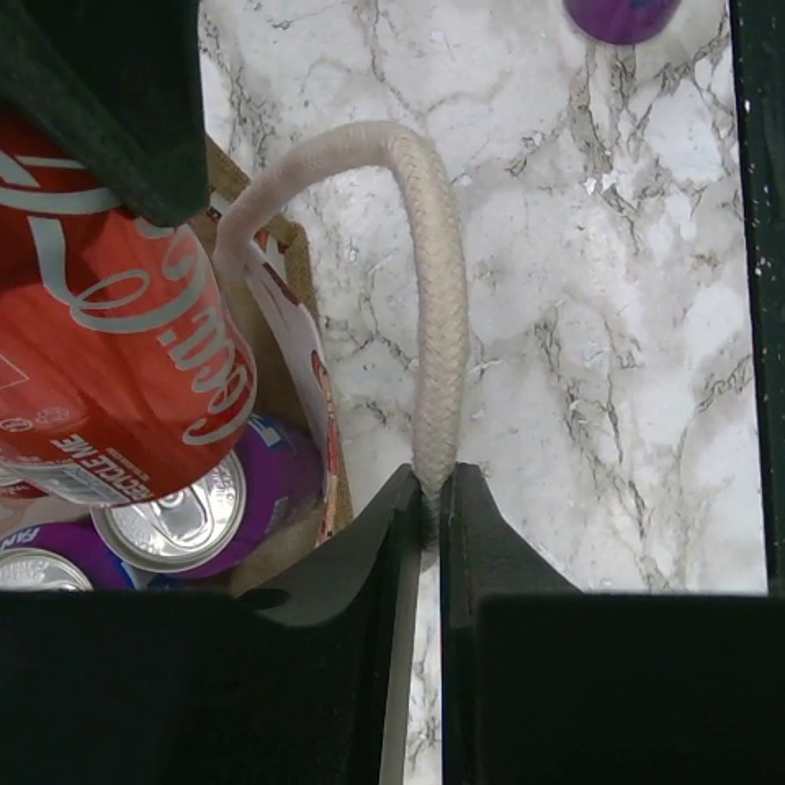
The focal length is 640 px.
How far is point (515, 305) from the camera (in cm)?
34.2
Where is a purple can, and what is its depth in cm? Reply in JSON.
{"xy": [201, 530], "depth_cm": 21.9}
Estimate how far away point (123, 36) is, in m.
0.081
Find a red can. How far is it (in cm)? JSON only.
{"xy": [95, 363], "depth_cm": 11.1}
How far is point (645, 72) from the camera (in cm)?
35.0
